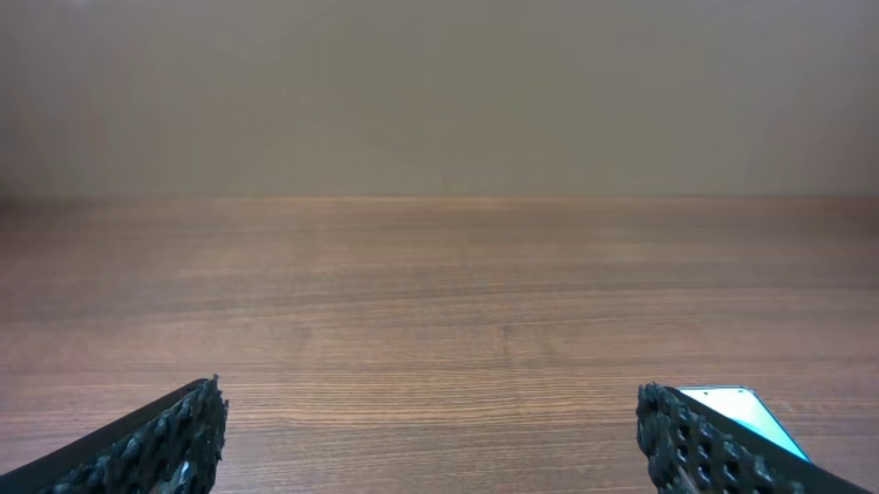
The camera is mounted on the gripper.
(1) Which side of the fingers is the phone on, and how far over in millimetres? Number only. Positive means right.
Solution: +205
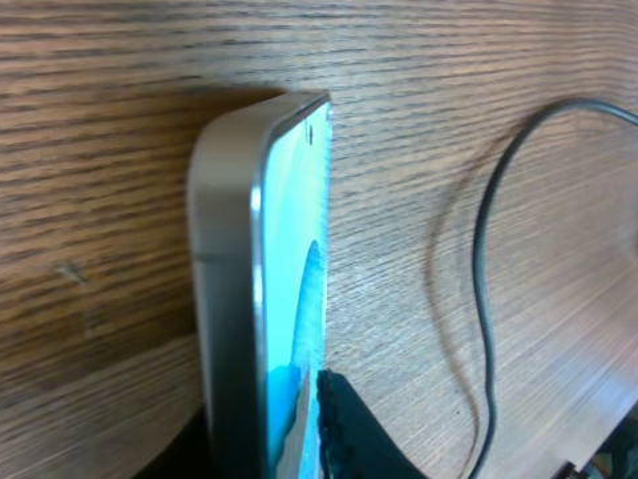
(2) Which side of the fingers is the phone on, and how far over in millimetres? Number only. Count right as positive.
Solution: -2
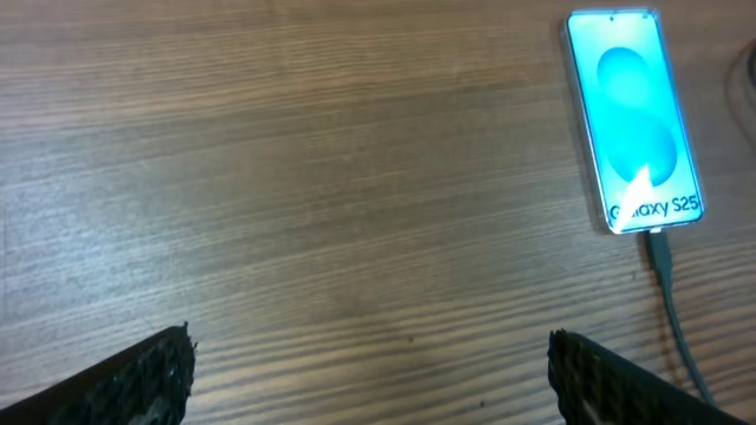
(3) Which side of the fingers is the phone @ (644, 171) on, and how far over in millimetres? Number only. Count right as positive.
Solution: +171
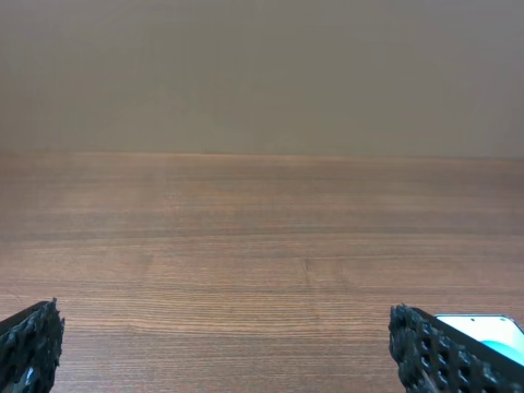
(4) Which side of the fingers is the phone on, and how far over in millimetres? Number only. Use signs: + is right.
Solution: +220
